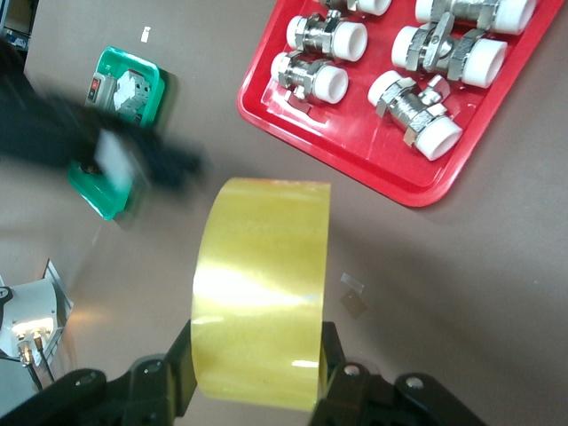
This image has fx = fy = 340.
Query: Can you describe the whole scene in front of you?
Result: A shiny yellow roll is held between dark gripper fingers above a grey-brown surface. At the upper right is a red tray of metal fittings with white ends, and at the left are green containers, a blurred dark shape and part of a metallic device with cables.
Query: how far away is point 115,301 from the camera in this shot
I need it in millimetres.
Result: It's roughly 721 millimetres from the lens.
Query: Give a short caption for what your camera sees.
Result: Gripper holding a yellow roll above a work surface
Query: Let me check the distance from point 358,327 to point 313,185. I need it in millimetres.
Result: That's roughly 302 millimetres.
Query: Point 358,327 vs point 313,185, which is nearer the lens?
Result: The nearer one is point 313,185.
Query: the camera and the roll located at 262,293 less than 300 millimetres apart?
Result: yes
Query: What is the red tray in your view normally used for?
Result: It is normally used for holding and carrying items together.
